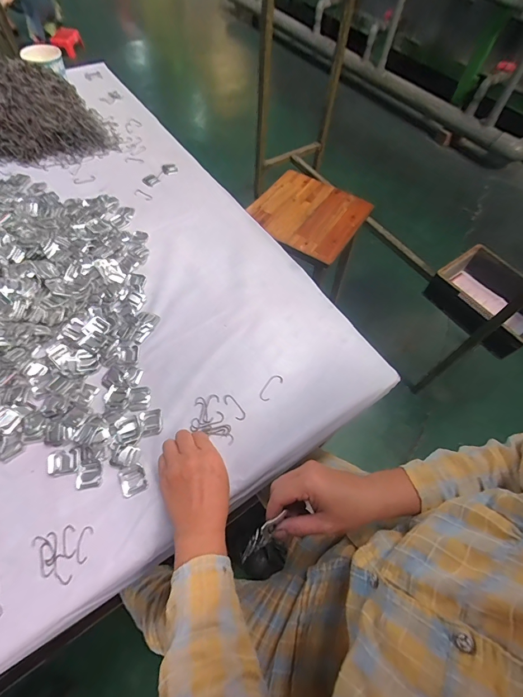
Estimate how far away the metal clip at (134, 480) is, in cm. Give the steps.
Endpoints: (126, 467), (138, 494)
True span: about 3.7 cm
Span in pixels = sqrt((138 - 126)^2 + (494 - 467)^2) = 30 px
Focal length: about 340 px
Distance from the camera = focal length * true span / span in pixels = 340 * 3.7 / 30 = 41.9 cm
